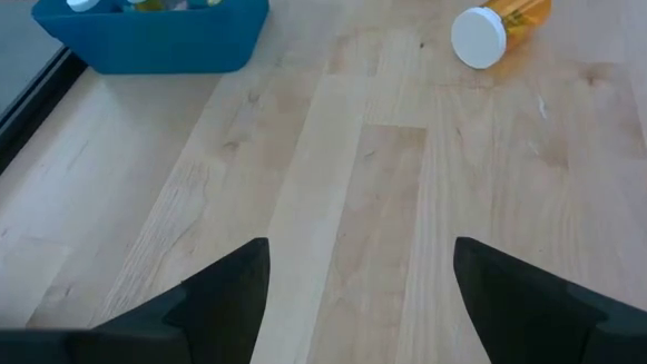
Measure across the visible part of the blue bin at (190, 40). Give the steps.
Physical size ≈ 18.3 cm
Edges: (47, 31), (260, 31)
Size in the image = 260 − 47 = 213 px
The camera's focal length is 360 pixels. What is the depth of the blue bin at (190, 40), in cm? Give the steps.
Depth = focal length × physical size ÷ size in the image = 360 × 18.3 ÷ 213 = 30.9 cm
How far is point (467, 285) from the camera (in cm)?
9.9
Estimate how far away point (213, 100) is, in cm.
31.4
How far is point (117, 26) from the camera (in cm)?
29.7
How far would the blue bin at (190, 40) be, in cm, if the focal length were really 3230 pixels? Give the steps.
Depth = focal length × physical size ÷ size in the image = 3230 × 18.3 ÷ 213 = 277.5 cm
